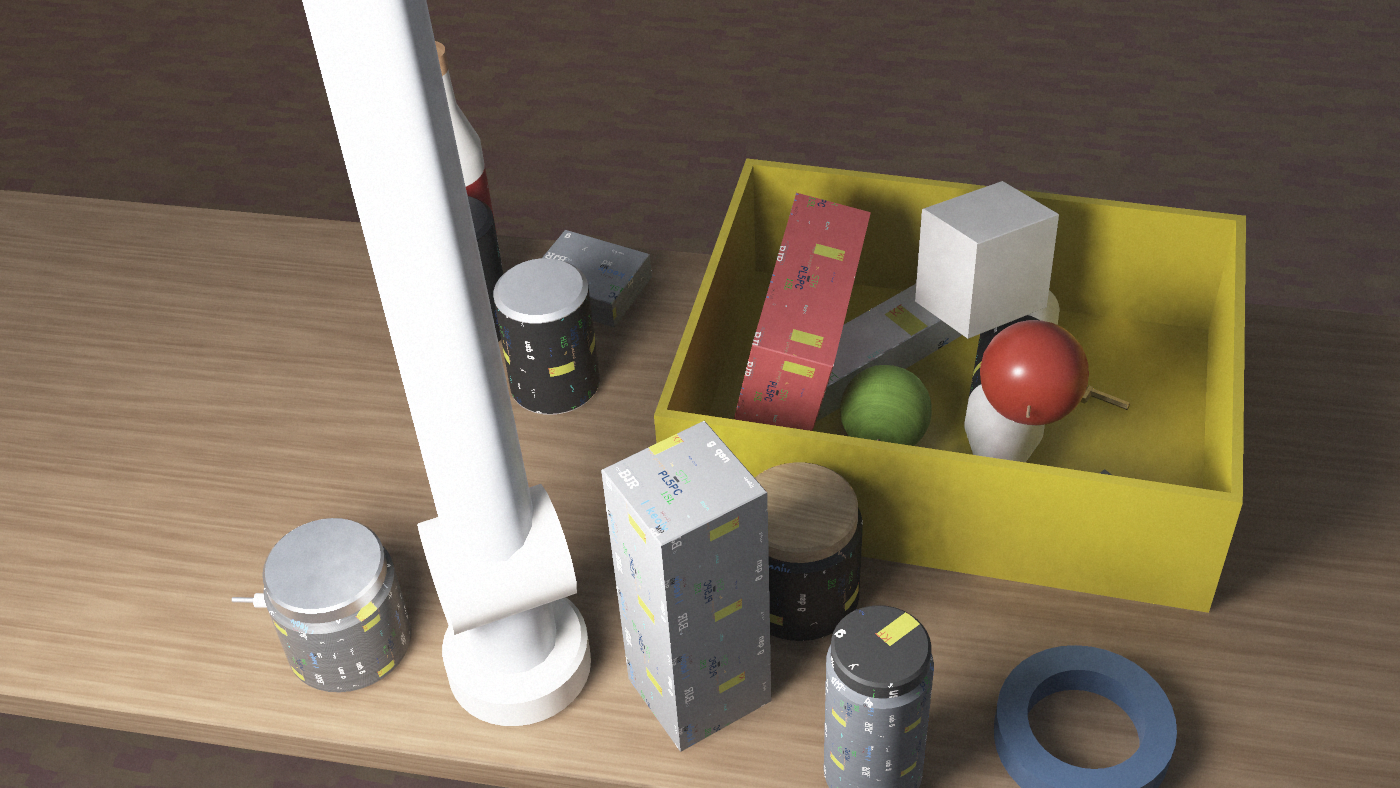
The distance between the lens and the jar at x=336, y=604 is 1053 mm.
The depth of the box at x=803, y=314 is 1171 mm.
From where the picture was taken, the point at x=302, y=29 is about 3244 mm away.
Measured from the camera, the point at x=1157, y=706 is 1054 mm away.
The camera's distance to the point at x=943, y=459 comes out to 1086 mm.
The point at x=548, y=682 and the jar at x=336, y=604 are 150 mm apart.
